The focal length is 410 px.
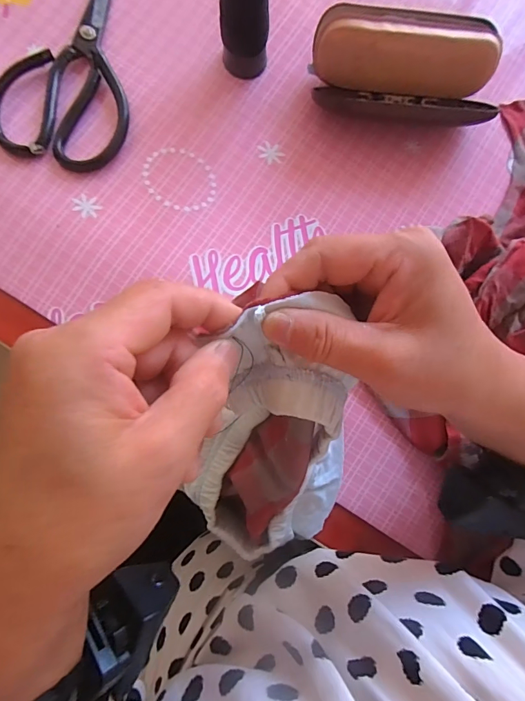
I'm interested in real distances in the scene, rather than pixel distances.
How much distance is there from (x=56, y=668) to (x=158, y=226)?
0.295 m

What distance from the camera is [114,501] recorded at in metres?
0.127

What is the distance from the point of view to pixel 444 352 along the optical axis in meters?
0.164

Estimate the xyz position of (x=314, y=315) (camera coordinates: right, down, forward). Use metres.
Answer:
(0.022, -0.015, 0.172)

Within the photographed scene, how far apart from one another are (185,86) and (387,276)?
1.014ft

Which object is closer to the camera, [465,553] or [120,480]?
[120,480]

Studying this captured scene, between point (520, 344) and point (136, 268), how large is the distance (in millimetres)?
310

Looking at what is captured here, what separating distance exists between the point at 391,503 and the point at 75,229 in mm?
342

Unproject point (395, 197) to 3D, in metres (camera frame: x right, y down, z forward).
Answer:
(0.120, -0.138, 0.362)

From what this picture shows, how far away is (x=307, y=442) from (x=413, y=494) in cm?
14.0

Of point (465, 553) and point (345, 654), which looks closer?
point (345, 654)

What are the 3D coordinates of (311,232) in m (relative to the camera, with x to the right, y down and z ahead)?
(0.043, -0.102, 0.353)

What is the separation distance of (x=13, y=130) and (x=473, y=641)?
0.478 metres

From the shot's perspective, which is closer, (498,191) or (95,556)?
(95,556)

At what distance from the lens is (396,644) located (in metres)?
0.203

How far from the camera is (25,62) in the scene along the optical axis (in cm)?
35.9

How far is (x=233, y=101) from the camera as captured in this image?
36.6 centimetres

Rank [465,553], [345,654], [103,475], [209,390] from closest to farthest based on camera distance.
[103,475]
[209,390]
[345,654]
[465,553]

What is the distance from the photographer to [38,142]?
342 mm

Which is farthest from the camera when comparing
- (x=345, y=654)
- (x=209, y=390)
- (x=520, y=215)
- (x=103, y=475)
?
(x=520, y=215)

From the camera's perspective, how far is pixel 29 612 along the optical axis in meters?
0.133

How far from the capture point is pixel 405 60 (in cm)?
33.7

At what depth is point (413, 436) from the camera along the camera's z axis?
12.55 inches
